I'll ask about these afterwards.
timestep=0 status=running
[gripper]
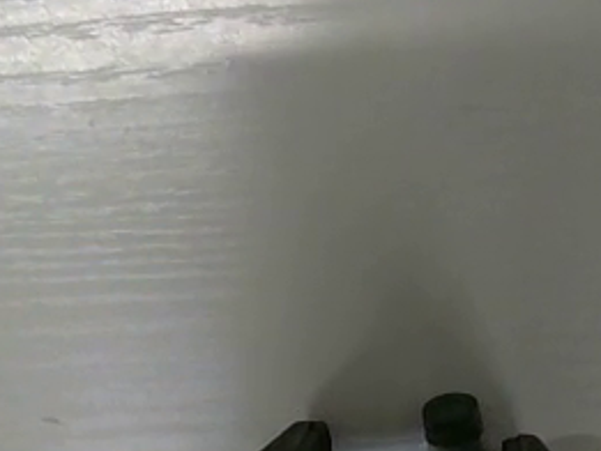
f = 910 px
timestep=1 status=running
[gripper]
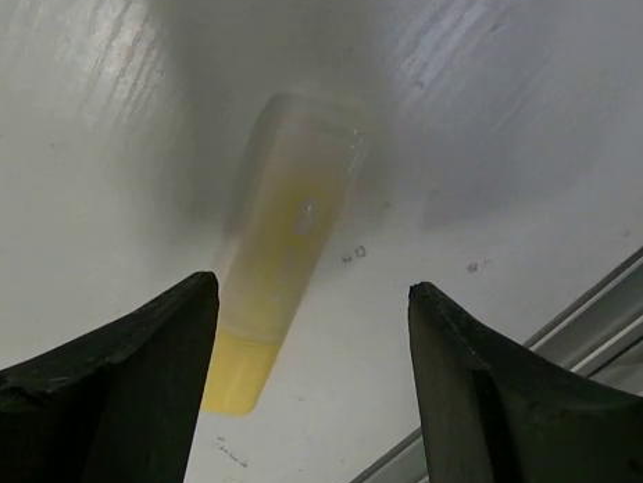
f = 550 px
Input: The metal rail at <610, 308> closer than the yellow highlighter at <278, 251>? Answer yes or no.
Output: No
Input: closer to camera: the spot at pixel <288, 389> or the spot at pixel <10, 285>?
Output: The spot at pixel <10, 285>
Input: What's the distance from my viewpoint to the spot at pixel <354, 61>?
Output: 0.13m
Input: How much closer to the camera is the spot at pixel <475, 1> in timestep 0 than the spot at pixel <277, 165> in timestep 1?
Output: 0.02m
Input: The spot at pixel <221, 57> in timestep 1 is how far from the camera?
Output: 0.13m
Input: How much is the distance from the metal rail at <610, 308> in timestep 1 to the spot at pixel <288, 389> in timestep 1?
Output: 0.13m
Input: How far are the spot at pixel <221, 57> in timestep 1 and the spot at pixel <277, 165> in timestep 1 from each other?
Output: 0.03m
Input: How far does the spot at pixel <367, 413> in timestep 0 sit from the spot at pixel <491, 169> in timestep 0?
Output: 0.04m
